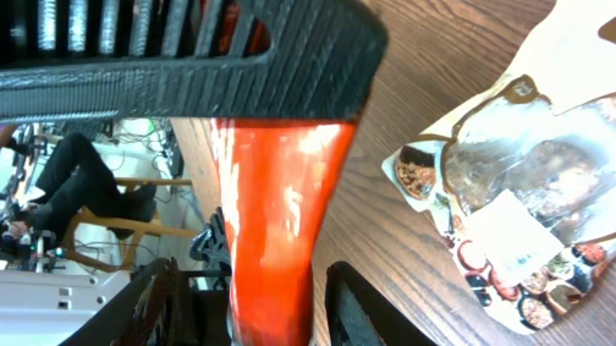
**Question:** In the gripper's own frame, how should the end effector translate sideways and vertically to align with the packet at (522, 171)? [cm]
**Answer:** right by 17.3 centimetres and down by 5.7 centimetres

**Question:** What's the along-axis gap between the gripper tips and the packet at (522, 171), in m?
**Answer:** around 0.152 metres

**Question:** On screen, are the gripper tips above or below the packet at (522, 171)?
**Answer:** below

